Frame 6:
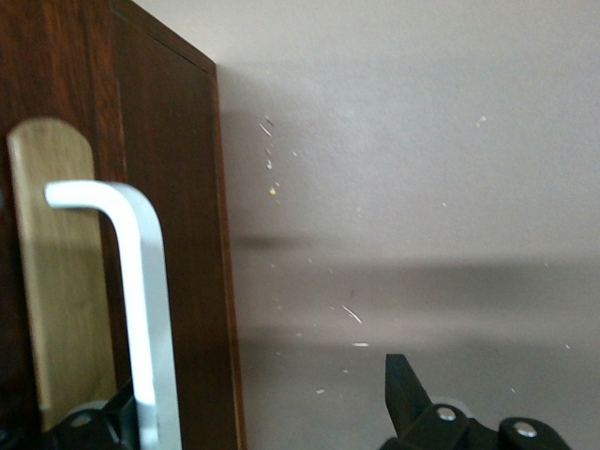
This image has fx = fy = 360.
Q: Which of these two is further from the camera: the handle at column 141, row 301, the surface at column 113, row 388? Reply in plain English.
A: The surface at column 113, row 388 is further away.
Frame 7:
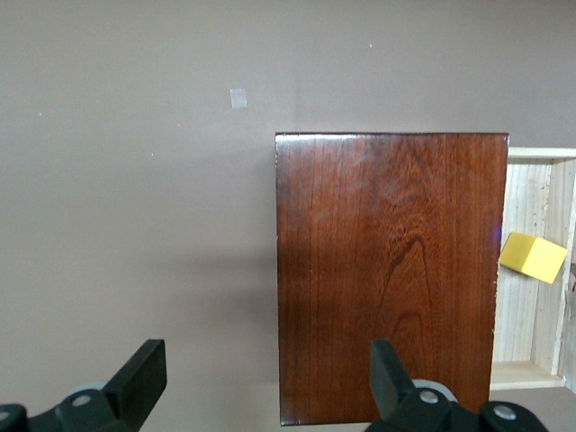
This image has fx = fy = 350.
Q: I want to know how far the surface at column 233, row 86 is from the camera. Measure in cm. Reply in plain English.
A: It's about 56.0 cm away.
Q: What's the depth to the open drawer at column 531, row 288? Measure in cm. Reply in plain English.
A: It's roughly 50.5 cm from the lens.
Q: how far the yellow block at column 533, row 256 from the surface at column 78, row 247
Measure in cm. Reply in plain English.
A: About 68.3 cm, straight-line.
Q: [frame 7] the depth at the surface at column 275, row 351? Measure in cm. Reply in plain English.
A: The surface at column 275, row 351 sits about 62.1 cm away.
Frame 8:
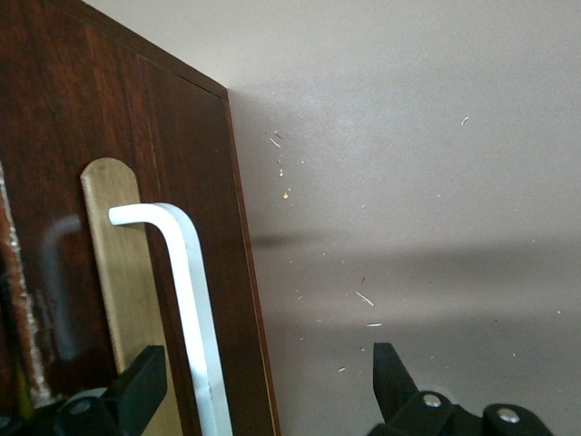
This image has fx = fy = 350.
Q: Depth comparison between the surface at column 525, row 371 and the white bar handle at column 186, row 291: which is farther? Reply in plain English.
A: The surface at column 525, row 371 is further away.
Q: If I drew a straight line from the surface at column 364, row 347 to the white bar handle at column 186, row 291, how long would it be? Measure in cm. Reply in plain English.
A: They're about 18.9 cm apart.
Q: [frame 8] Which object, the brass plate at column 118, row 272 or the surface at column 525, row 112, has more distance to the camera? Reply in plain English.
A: The surface at column 525, row 112 is further away.
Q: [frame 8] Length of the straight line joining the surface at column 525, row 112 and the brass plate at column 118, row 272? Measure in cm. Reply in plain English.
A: Straight line: 26.5 cm.
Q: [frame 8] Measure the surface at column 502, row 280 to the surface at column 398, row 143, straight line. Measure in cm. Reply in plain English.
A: About 12.4 cm.
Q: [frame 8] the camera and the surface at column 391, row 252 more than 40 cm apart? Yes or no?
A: No.
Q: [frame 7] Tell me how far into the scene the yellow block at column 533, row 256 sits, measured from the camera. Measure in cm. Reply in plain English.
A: The depth is 44.6 cm.
